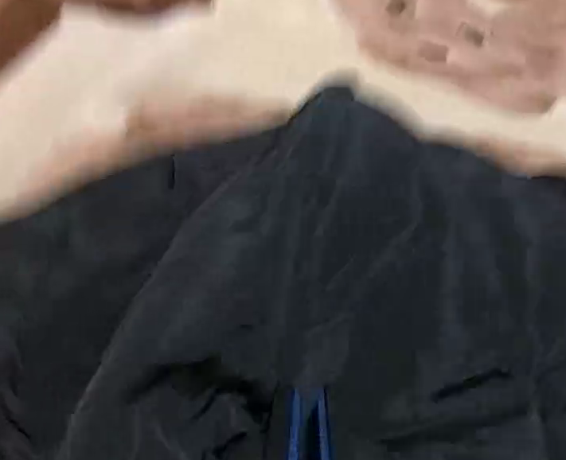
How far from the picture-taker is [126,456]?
103 mm

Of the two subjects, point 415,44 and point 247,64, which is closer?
point 247,64

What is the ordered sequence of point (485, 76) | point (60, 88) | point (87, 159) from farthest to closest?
point (485, 76) > point (60, 88) > point (87, 159)

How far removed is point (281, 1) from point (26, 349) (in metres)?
0.35

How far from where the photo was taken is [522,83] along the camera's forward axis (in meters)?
0.40

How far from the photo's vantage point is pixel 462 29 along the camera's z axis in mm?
456

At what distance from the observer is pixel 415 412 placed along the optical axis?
4.66 inches

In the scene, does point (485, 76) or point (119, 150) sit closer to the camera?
point (119, 150)

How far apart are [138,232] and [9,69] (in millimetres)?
200

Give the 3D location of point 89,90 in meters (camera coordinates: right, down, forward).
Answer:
(-0.114, -0.084, 0.266)

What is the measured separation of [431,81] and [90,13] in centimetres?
27.1

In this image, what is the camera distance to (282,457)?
0.08 meters

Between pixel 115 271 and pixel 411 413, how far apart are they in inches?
3.99

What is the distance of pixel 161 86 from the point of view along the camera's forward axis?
28.0 cm

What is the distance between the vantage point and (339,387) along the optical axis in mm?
119

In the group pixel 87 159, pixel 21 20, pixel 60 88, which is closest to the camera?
pixel 87 159

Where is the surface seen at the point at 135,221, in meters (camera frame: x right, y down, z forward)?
(-0.052, -0.003, 0.167)

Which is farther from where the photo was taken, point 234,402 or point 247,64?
point 247,64

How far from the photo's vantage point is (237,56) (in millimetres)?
318

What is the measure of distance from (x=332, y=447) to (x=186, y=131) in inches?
8.35

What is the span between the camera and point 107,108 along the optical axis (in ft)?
0.85

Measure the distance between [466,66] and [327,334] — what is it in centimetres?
36.0

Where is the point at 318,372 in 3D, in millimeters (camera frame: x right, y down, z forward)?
(9, 36, 120)
